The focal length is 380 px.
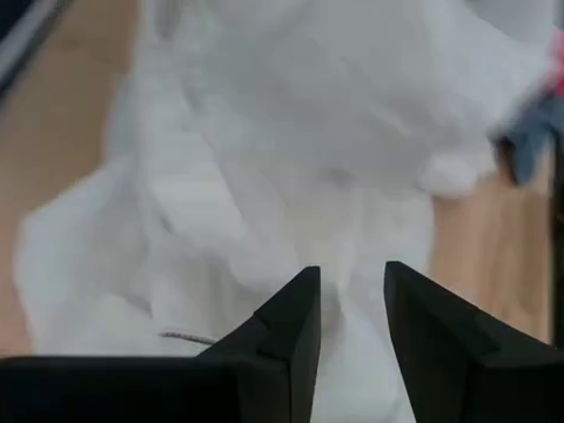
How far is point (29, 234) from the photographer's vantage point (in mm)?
256

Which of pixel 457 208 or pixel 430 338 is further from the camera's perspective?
pixel 457 208

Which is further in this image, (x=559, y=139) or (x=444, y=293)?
(x=559, y=139)

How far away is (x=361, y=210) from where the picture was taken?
314 millimetres

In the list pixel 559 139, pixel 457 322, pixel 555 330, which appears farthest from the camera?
pixel 559 139

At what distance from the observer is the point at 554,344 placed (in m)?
0.32

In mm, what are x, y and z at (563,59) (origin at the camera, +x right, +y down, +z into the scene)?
(264, -143, 334)

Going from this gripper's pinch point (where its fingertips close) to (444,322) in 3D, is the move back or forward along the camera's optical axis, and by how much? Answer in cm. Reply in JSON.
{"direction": "back", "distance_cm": 4.1}

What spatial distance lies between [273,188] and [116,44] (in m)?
0.17

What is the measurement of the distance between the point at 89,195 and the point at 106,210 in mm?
15

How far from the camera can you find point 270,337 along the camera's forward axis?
64 mm

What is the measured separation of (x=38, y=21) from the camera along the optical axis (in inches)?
11.71

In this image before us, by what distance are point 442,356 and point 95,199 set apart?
0.847 ft

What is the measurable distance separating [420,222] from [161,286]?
0.706ft

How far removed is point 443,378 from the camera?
0.218 ft

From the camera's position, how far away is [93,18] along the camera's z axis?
1.017ft

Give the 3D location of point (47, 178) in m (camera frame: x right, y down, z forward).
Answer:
(-0.157, -0.022, 0.268)

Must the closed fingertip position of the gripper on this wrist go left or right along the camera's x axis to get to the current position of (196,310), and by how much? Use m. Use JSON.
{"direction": "left", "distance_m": 0.074}

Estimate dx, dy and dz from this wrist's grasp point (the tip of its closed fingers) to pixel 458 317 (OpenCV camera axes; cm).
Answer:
(1.3, 0.0, -4.0)

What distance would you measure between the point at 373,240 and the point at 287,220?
0.07 m

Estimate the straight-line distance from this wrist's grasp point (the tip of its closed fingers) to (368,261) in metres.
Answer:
0.20

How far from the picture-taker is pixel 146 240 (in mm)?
264

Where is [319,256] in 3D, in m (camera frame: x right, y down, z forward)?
(0.029, 0.035, 0.290)

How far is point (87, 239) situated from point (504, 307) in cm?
34.0

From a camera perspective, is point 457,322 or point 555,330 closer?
point 457,322

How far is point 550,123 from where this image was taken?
0.36 m

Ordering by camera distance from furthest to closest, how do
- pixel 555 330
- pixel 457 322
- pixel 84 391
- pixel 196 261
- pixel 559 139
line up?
pixel 559 139 > pixel 555 330 > pixel 196 261 > pixel 457 322 > pixel 84 391
